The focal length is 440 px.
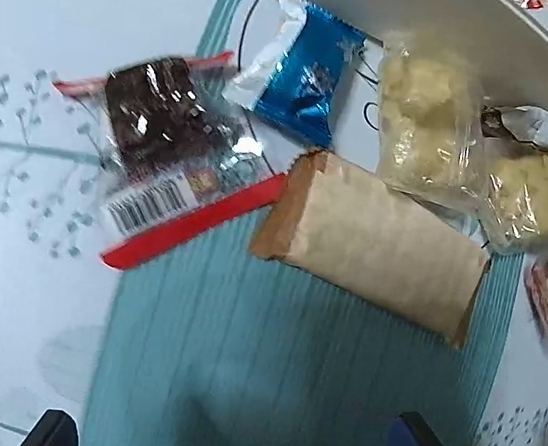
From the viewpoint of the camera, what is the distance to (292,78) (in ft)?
0.625

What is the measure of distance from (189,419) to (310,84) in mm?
162

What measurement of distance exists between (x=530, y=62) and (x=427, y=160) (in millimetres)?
84

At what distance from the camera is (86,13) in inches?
7.30

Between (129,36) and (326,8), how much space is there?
0.102 m

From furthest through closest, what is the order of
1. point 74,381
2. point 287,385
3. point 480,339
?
point 480,339 > point 287,385 > point 74,381

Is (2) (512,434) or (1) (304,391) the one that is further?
(2) (512,434)

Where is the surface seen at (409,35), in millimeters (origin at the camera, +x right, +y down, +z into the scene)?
(75, -104, 216)

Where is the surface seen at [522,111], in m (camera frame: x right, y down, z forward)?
(0.137, -0.067, 0.210)

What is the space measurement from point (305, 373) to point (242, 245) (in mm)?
69

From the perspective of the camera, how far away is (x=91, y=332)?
6.82 inches

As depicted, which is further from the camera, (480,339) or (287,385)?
(480,339)

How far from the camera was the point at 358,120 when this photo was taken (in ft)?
0.737

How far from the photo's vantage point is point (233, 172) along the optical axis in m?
0.199

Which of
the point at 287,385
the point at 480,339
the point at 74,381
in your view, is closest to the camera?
the point at 74,381

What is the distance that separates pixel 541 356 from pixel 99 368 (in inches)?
11.27

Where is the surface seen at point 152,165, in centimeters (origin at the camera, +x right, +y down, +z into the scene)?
(-5.2, -2.6, 18.5)

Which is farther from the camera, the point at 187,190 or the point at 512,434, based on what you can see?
the point at 512,434

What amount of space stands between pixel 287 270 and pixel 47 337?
0.113 metres

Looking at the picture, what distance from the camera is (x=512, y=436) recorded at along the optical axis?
0.818ft

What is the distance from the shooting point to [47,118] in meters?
0.176

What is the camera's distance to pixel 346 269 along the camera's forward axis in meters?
0.202

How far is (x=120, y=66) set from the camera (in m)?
0.188
